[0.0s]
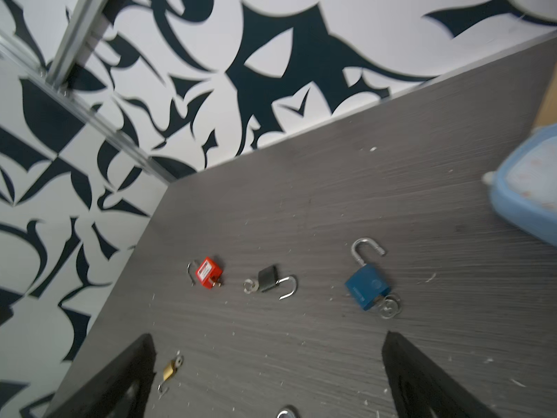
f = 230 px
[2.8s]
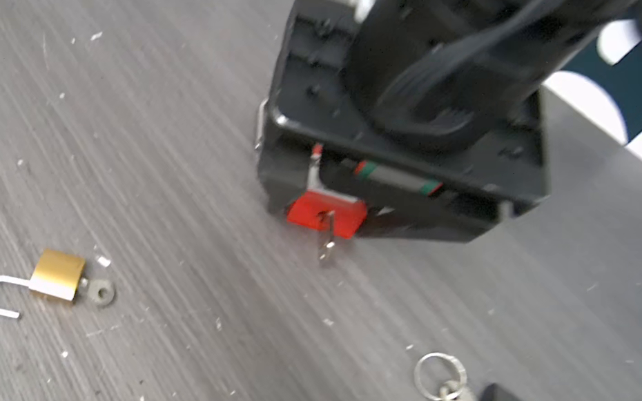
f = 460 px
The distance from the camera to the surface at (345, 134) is 17.8 cm.
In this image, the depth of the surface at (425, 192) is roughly 19.5 cm.
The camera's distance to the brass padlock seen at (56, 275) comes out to 17.9 cm.
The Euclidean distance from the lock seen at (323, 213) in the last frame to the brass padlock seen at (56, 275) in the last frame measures 14.4 cm.
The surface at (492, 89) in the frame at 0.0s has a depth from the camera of 33.2 cm.
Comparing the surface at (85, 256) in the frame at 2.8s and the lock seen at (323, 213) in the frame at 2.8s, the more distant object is the lock seen at (323, 213) in the frame at 2.8s.
